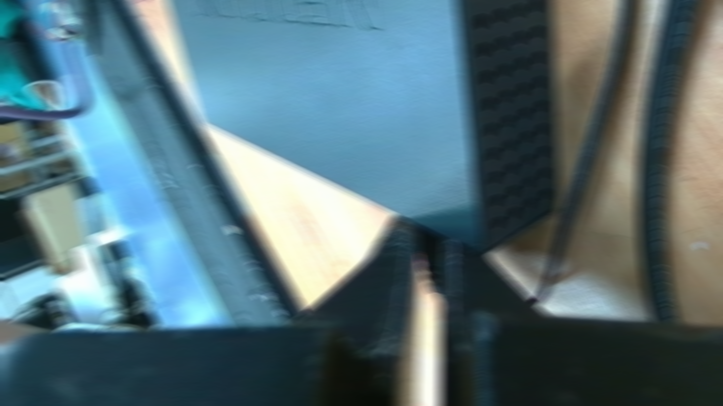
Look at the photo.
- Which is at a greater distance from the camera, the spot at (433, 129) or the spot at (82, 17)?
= spot at (82, 17)
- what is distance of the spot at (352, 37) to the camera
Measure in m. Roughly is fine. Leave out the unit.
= 0.12
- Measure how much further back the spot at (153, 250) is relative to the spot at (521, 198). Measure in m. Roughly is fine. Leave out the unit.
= 0.51
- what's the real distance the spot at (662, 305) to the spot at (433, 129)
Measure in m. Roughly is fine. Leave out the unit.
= 0.06
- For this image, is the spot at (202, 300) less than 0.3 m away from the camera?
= no
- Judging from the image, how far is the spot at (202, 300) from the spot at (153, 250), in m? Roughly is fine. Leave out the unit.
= 0.16
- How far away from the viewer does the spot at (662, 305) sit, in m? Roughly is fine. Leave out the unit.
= 0.10
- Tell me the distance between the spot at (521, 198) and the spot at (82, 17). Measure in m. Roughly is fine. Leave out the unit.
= 0.42
